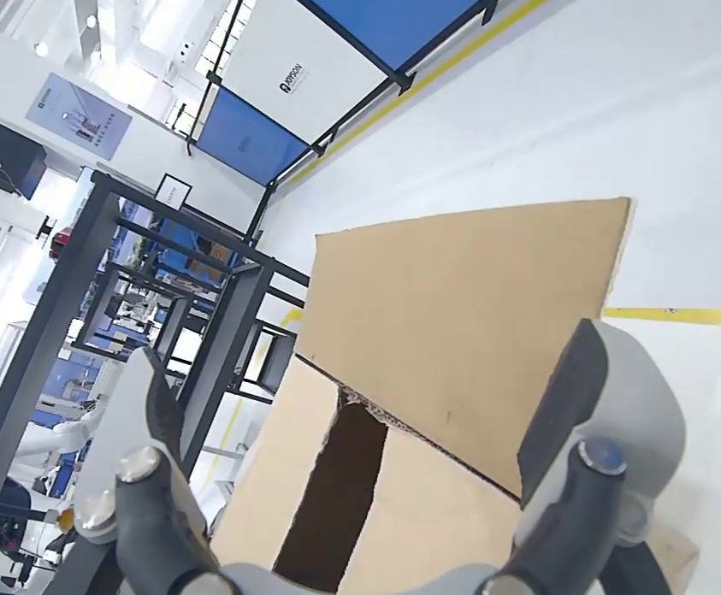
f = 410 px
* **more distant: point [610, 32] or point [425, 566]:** point [610, 32]
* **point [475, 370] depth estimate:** 0.18 meters
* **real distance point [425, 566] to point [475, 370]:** 0.09 meters
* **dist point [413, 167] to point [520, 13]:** 0.88 meters
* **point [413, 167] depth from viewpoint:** 2.21 meters
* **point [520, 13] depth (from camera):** 1.92 meters
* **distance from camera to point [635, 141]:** 1.10 meters
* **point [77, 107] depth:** 3.27 meters
